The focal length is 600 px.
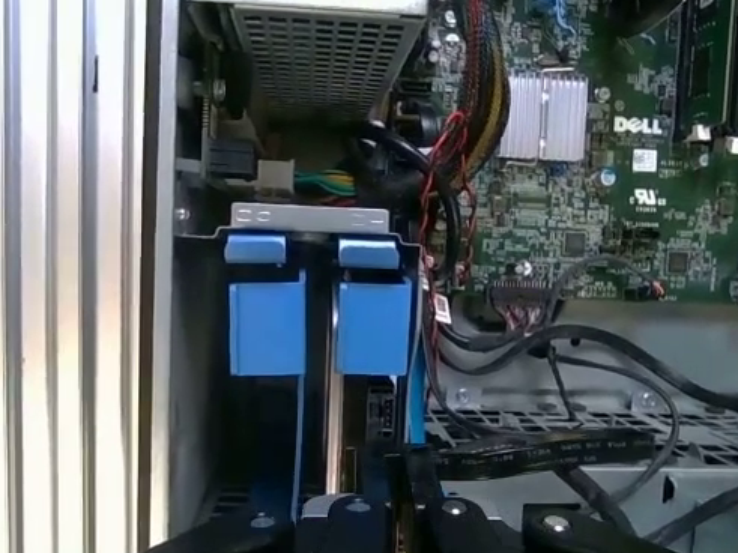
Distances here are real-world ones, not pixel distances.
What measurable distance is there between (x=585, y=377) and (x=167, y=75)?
0.27 metres

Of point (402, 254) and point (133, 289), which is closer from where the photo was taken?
point (402, 254)

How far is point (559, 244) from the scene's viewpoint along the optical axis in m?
0.31

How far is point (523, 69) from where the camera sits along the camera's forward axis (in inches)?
11.93

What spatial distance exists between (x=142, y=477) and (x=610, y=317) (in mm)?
263

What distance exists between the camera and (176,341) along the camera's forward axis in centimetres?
15.8

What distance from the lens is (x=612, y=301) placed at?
330 millimetres

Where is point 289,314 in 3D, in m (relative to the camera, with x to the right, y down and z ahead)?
(-0.022, 0.011, 0.166)

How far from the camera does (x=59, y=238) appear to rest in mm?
307

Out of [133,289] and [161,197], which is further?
[133,289]

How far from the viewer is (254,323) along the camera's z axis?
16.4 cm

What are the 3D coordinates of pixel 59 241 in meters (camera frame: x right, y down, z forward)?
(-0.164, -0.019, 0.307)

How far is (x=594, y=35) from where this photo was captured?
0.31 metres

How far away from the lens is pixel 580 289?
12.47 inches

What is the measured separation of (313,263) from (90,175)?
19.5cm

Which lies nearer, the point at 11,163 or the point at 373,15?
the point at 373,15

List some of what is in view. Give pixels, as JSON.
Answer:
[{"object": "flat black disk wire", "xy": [541, 450]}]

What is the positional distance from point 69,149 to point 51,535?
209mm
